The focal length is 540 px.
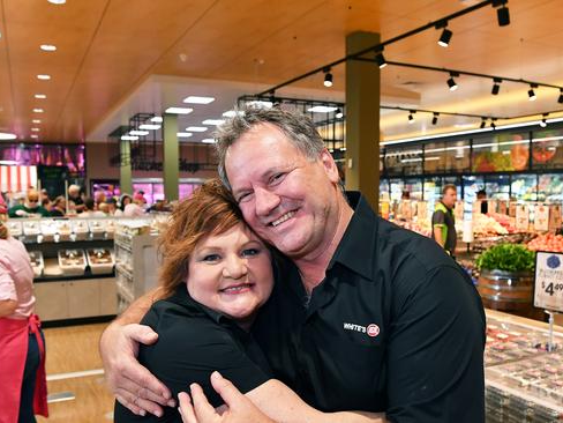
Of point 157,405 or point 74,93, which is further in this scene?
point 74,93

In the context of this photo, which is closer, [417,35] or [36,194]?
[417,35]

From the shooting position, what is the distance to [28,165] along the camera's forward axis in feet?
67.7

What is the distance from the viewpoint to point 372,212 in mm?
1399

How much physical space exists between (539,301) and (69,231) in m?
6.50

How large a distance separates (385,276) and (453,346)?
215mm

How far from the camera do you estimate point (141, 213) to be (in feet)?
32.8

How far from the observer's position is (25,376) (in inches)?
140

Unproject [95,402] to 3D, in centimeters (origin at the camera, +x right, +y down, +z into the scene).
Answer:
(-163, 167, 481)

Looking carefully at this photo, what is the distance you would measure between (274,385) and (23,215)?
870cm

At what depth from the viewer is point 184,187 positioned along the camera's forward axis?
24044 mm

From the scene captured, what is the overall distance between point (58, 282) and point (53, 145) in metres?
16.1

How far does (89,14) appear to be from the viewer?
6221 millimetres

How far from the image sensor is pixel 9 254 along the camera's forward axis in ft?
11.5

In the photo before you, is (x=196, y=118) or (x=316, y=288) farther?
(x=196, y=118)

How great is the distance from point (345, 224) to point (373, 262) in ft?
0.58

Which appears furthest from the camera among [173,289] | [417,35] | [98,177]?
[98,177]

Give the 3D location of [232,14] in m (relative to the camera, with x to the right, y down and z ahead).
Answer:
(-0.56, -2.27, 6.25)

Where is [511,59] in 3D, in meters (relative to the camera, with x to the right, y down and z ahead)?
(3.73, -2.46, 8.52)

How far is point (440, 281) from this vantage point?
1125 mm

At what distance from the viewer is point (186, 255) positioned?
1475 mm

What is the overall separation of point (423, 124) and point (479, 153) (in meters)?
1.87

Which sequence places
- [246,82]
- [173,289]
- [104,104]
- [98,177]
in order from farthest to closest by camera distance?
[98,177] > [104,104] > [246,82] > [173,289]
